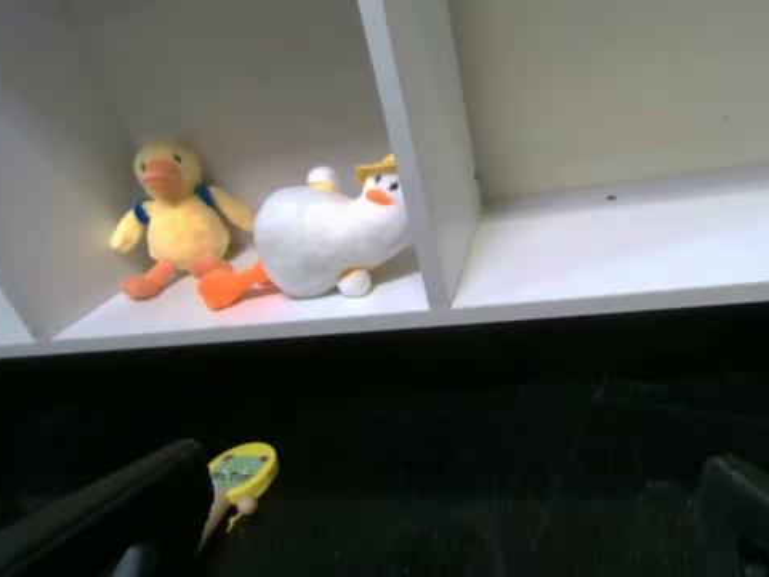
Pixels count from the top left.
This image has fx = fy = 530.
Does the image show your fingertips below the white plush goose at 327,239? Yes.
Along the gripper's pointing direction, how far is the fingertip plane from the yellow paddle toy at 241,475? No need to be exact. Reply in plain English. Projected onto the approach axis, the distance from the fingertips to the yellow paddle toy at 241,475 comes to 16 centimeters.
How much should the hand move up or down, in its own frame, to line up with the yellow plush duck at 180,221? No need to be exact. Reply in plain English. For the arm to point straight at the yellow plush duck at 180,221, its up/down shift in gripper coordinates is 8 centimeters down.
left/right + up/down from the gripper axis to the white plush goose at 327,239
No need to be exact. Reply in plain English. To center the white plush goose at 327,239 on the tool axis, the gripper moves 9 centimeters left and 6 centimeters down.
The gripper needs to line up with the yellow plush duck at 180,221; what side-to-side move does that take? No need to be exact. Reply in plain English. Centering the tool tip on the yellow plush duck at 180,221 calls for a sideways translation of 24 centimeters left.
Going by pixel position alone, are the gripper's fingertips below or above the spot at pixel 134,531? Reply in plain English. The gripper's fingertips appear above the spot at pixel 134,531 in the picture.
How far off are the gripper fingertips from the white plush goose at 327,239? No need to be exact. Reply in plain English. The white plush goose at 327,239 is located 26 centimeters from the end effector's fingertips.
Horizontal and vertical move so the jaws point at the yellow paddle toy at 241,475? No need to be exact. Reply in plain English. The gripper is lined up with the yellow paddle toy at 241,475 once it moves 14 centimeters left and 19 centimeters down.
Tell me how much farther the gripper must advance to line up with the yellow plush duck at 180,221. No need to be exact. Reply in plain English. The approach-axis offset between the TCP and the yellow plush duck at 180,221 is 34 centimeters.
